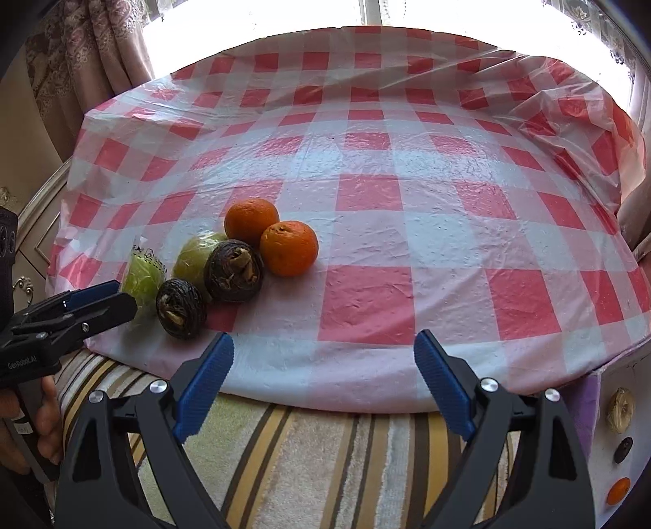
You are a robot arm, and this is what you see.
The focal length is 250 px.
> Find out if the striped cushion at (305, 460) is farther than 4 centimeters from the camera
Yes
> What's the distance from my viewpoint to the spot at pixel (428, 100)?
About 38.5 centimeters
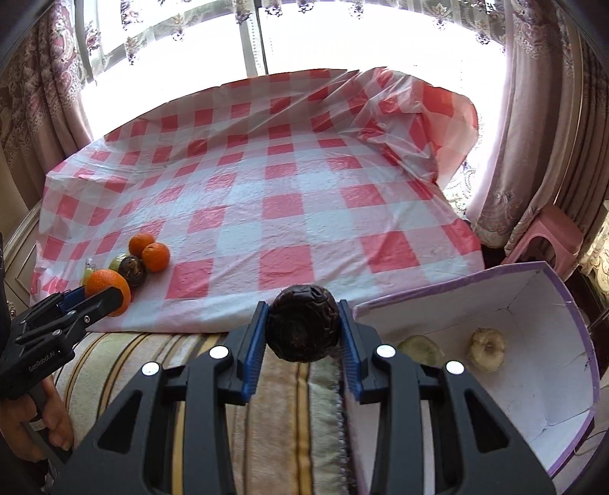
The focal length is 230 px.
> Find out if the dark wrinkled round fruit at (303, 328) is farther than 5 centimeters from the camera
Yes
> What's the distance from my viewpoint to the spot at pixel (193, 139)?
About 54.6 centimeters
